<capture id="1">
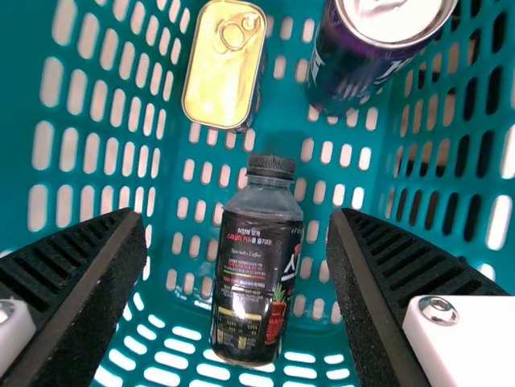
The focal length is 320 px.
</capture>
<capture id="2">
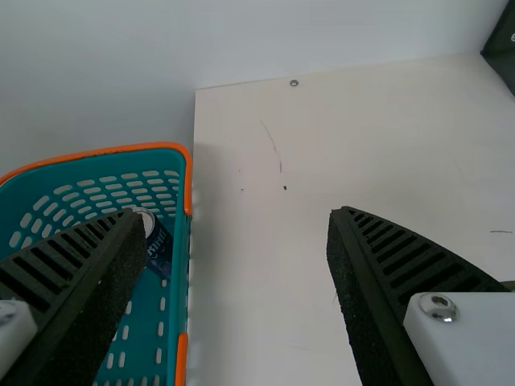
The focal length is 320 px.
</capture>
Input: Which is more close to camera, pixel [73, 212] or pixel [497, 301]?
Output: pixel [497, 301]
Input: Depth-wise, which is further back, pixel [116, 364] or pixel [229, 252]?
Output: pixel [116, 364]
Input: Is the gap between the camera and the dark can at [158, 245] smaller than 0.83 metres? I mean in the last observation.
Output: yes
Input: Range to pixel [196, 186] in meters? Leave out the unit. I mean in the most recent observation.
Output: 0.440
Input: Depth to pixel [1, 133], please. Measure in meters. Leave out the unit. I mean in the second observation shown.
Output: 0.526
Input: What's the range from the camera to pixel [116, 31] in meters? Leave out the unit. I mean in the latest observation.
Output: 0.448
